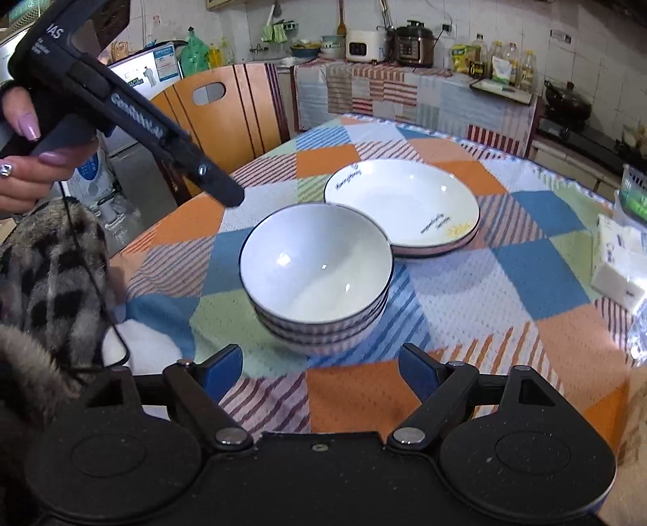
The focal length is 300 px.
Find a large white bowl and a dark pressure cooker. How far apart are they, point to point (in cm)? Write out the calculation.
Large white bowl: pixel (315, 264), depth ≈ 27.0 cm
Dark pressure cooker: pixel (414, 41), depth ≈ 114.2 cm
Gap in the image plane ≈ 132.6 cm
Depth gap = 114.2 - 27.0 = 87.2 cm
Straight-line distance = sqrt(gap in the image plane^2 + depth gap^2) = sqrt(132.6^2 + 87.2^2) = 158.7 cm
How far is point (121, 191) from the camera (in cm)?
126.2
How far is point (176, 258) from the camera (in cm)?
40.6
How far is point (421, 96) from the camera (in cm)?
117.8
